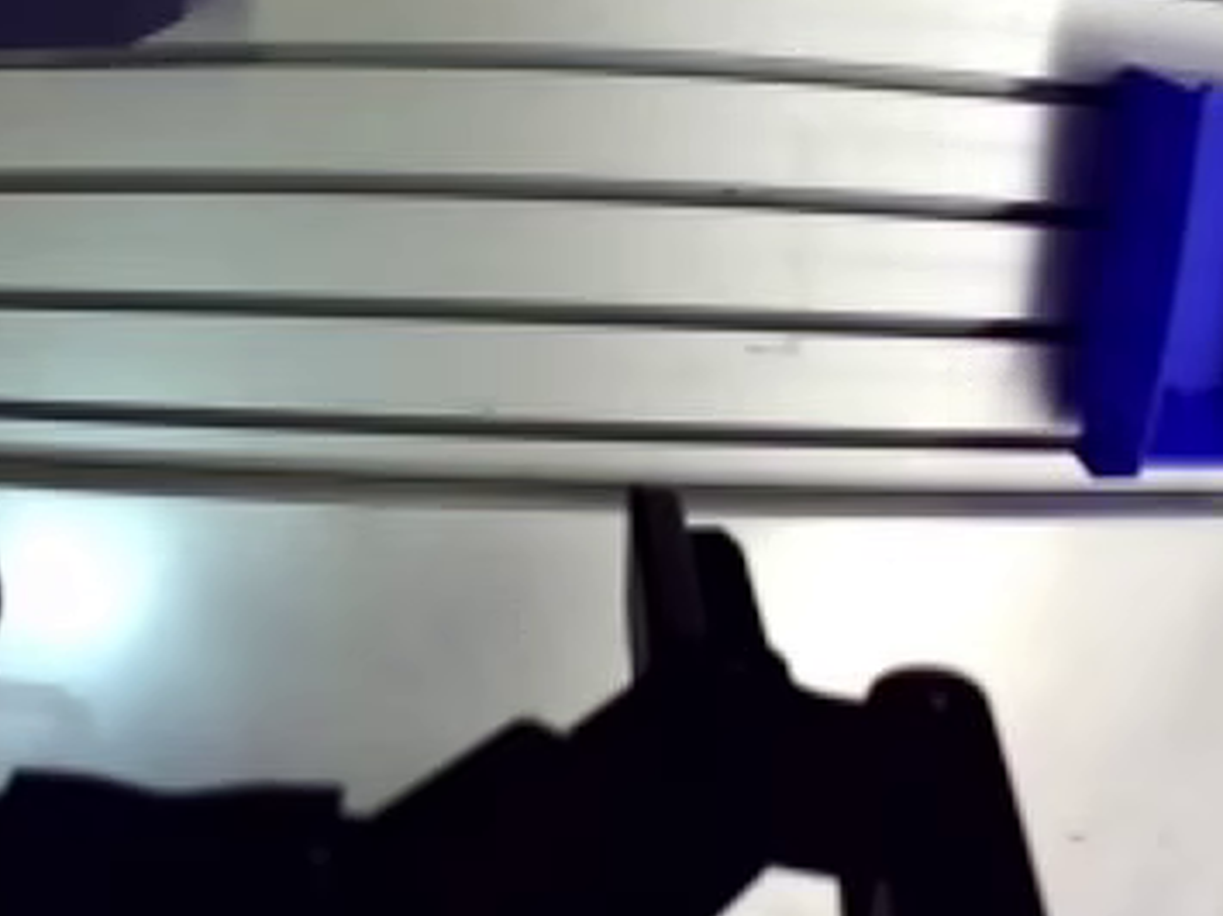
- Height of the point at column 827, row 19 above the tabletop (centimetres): 0.0
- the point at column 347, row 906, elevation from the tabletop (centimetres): 42.3
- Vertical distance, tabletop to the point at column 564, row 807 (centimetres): 41.1
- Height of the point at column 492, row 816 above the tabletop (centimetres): 41.1
